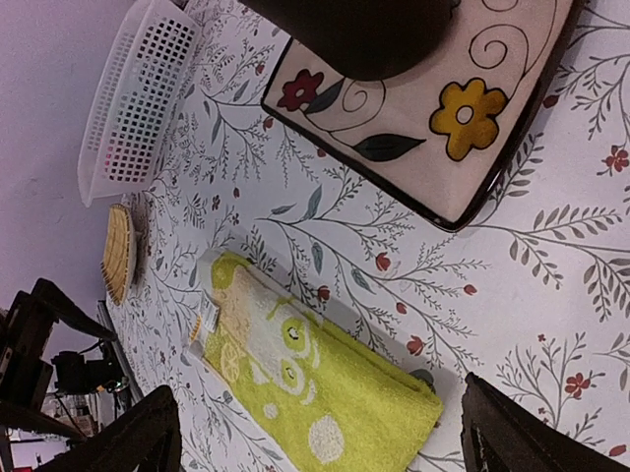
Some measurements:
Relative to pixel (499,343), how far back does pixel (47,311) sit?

0.072 m

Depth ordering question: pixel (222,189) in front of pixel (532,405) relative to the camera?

no

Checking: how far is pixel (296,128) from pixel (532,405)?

0.236 m

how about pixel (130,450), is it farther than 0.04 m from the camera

yes

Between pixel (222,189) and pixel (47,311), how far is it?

0.213 m

